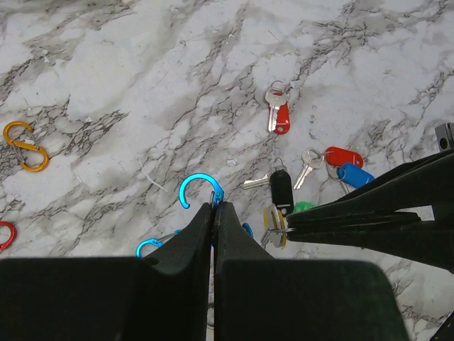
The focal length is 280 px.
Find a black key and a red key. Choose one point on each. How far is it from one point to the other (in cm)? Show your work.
Black key: at (281, 189), depth: about 28.9 cm
Red key: at (342, 155), depth: about 31.2 cm
Offset across the image: about 8.1 cm
Depth offset = 31.2 - 28.9 = 2.3 cm
Distance = sqrt(offset across the image^2 + depth offset^2) = sqrt(8.1^2 + 2.3^2) = 8.4 cm
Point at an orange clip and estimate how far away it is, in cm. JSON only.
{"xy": [25, 145], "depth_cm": 24.8}
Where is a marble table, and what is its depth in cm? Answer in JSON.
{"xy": [142, 71], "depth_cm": 29.2}
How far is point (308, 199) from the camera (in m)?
0.30
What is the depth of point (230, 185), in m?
0.28
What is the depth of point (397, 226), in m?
0.11
